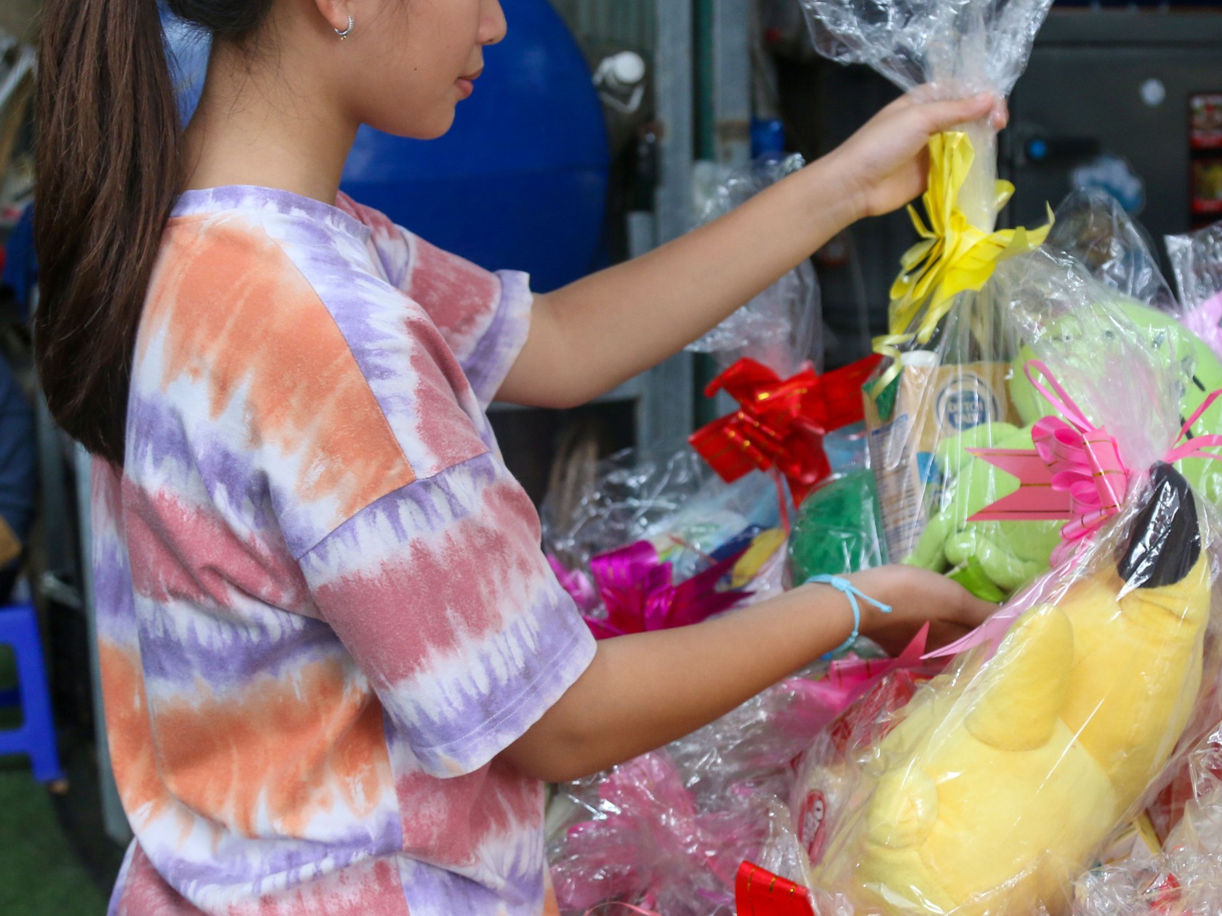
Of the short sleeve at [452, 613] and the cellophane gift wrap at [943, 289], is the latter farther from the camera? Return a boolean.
true
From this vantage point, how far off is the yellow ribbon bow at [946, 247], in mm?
The camera is 1086 millimeters from the yellow ribbon bow at [946, 247].
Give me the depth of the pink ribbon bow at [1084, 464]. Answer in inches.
Approximately 37.5 inches.
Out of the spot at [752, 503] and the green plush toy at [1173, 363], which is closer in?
Closer: the green plush toy at [1173, 363]
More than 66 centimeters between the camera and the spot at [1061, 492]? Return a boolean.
true
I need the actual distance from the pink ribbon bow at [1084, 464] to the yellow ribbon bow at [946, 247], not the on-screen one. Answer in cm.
Roughly 17.7 centimeters in a straight line.
